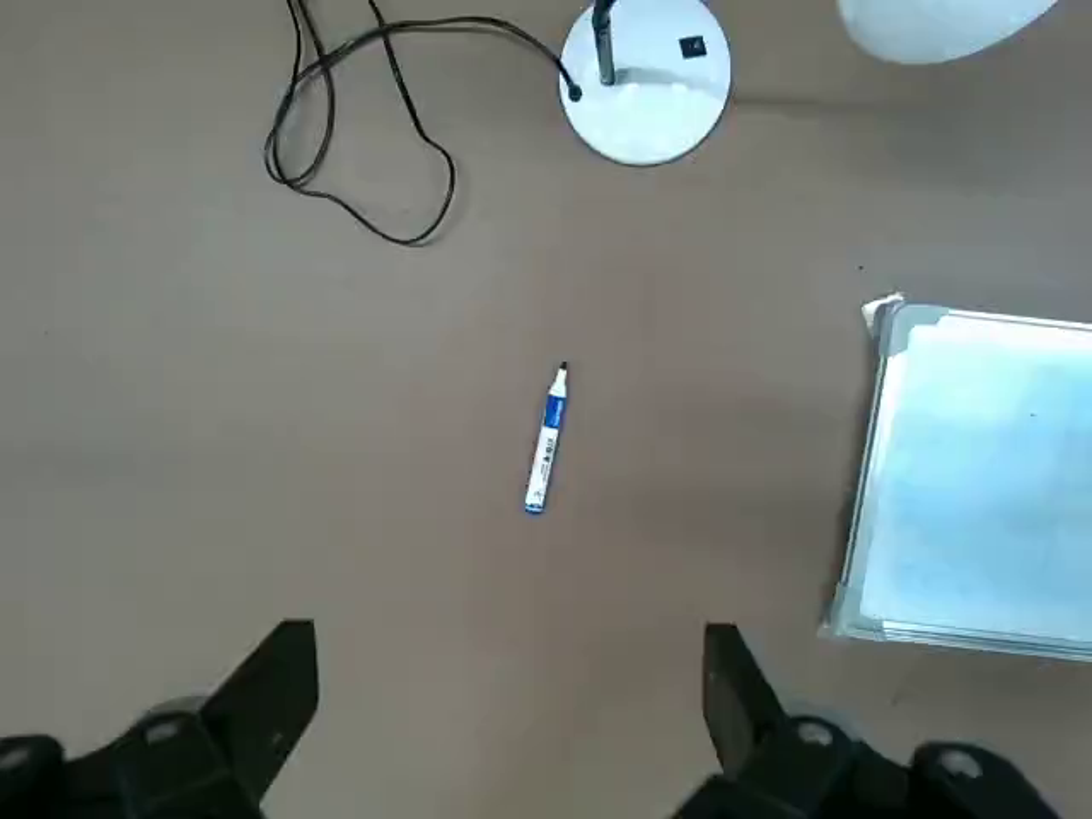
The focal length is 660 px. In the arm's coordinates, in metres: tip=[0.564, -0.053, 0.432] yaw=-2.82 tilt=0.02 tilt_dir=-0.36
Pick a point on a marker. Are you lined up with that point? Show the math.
Marker: at (546, 442)
Spot straight below the gripper: (555, 422)
Offset right in the picture ≈ -0.008 m
Offset up in the picture ≈ -0.017 m
Picture right, in the arm's axes = (cos(yaw), sin(yaw)) = (cos(-2.82), sin(-2.82)) = (-0.949, -0.316)
Picture up, in the arm's axes = (-sin(yaw), cos(yaw)) = (0.316, -0.949)
Move = offset right × picture right + offset up × picture up = -0.008 × (-0.949, -0.316) + (-0.017) × (0.316, -0.949) = (0.002, 0.019) m
New position = tip + move = (0.564, -0.053) + (0.002, 0.019) = (0.566, -0.034) m
Length of the move = √(0.002² + 0.019²) = 0.019 m
Lined up (within 0.02 m)? 0.019 < 0.02, so yes
